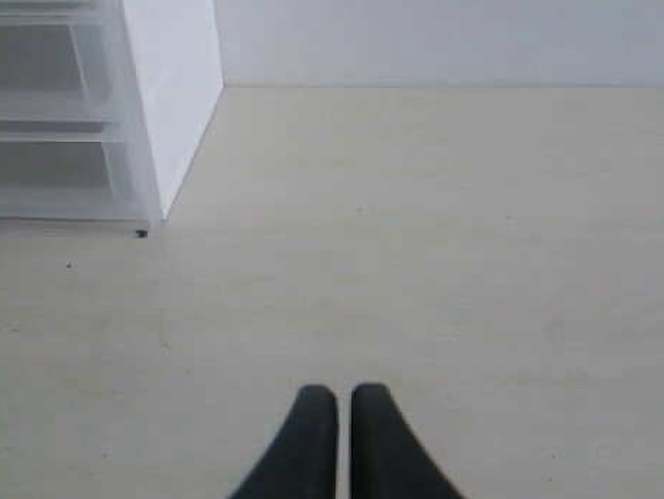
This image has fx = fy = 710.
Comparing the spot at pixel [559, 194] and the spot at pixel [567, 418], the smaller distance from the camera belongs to the spot at pixel [567, 418].
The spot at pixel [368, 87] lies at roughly six hundred seventy-eight millimetres from the camera.
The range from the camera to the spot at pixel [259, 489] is eighty-three millimetres.
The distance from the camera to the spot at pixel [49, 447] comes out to three hundred forty millimetres.
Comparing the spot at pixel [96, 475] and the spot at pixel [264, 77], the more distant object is the spot at pixel [264, 77].
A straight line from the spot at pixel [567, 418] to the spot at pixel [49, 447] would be two hundred forty-six millimetres long.
